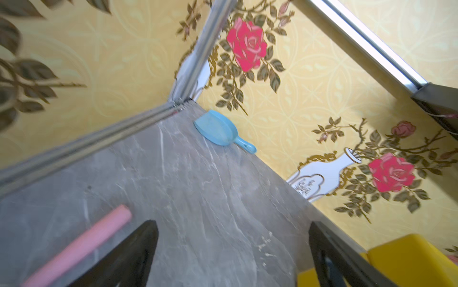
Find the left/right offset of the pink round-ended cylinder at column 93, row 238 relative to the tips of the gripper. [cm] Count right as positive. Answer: -16.6
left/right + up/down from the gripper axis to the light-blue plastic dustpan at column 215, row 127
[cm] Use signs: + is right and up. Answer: [-4.5, -10.5]
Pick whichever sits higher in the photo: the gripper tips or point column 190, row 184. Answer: point column 190, row 184
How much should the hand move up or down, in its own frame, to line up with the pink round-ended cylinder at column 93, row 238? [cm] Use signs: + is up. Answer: -10.0
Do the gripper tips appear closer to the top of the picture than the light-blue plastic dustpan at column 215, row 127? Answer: no
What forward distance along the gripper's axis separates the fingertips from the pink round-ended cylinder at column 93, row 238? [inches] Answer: 2.4
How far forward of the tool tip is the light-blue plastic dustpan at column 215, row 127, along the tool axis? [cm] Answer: 40.1
